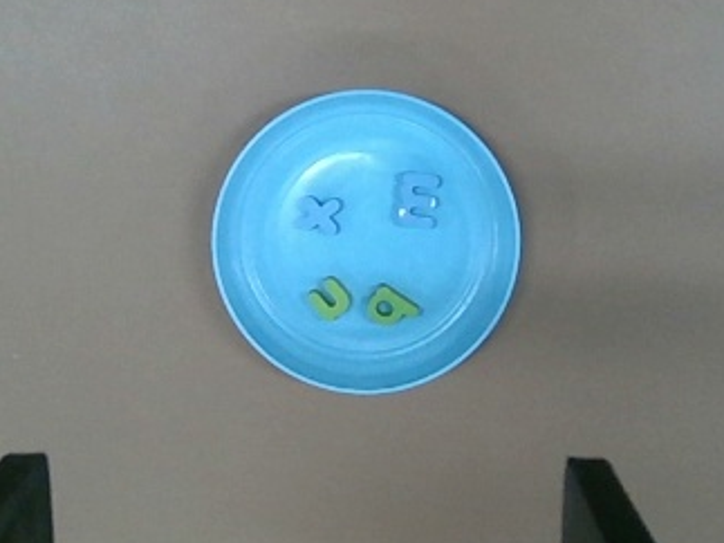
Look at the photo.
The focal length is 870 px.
### what depth is the point at (341, 342) at
Round it. Tell me briefly.
Approximately 60 cm.

### What's the camera's distance to the point at (77, 283)? Round it. Answer in a sentence.
It's about 60 cm away.

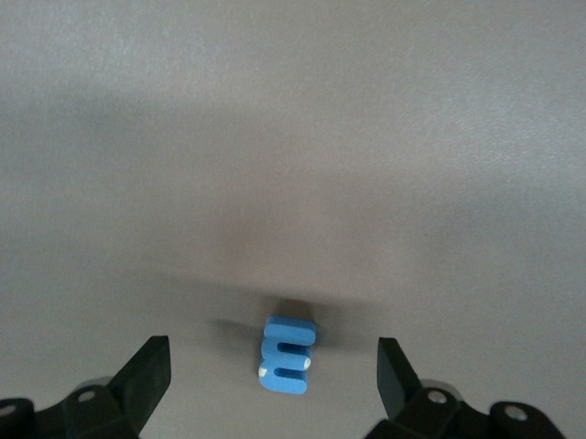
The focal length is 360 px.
### what depth is the point at (168, 225) at
Round it. Tell me briefly.
Approximately 16 cm.

### What's the camera's distance to the point at (372, 98)? Round it. Answer in a sentence.
It's about 14 cm away.

